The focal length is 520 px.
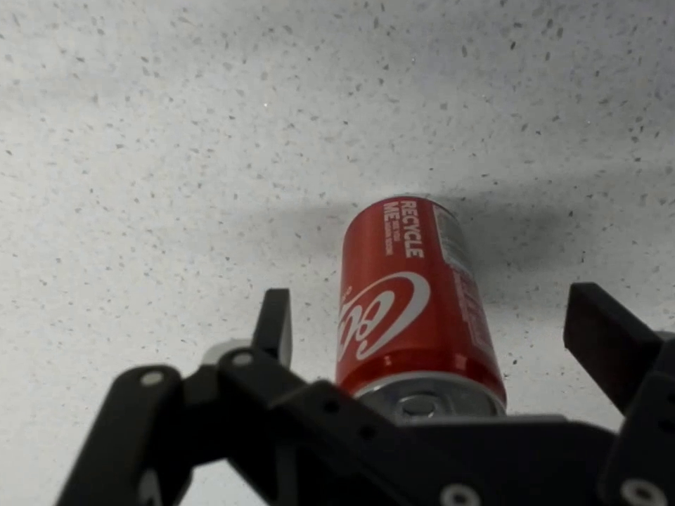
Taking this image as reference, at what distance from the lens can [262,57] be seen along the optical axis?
0.639ft

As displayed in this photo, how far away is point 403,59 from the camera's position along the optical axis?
0.631 ft

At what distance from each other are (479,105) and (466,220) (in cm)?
5.3

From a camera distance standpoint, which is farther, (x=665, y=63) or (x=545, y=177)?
(x=545, y=177)

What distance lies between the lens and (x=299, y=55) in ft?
0.636

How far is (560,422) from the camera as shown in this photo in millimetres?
97

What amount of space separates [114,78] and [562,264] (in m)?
0.211

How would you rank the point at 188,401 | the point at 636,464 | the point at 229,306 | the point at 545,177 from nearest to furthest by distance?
the point at 636,464, the point at 188,401, the point at 545,177, the point at 229,306

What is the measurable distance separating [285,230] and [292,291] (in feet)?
0.121

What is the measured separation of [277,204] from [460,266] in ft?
0.286

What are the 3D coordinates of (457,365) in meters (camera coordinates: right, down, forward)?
(0.034, 0.032, 0.147)

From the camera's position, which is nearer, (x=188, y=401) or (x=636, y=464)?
(x=636, y=464)

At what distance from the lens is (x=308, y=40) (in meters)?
0.190

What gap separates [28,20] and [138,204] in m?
0.083

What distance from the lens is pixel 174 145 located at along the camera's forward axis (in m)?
0.218

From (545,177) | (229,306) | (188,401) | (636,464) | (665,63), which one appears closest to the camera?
(636,464)

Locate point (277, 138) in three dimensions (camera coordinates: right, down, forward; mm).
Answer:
(-25, -47, 214)

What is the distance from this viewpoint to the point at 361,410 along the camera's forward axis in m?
0.091

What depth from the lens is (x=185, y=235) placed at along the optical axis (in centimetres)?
24.6

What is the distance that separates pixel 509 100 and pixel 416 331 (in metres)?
0.103

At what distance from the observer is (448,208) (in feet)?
0.753

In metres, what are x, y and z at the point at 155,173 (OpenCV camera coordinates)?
(-0.080, -0.035, 0.227)
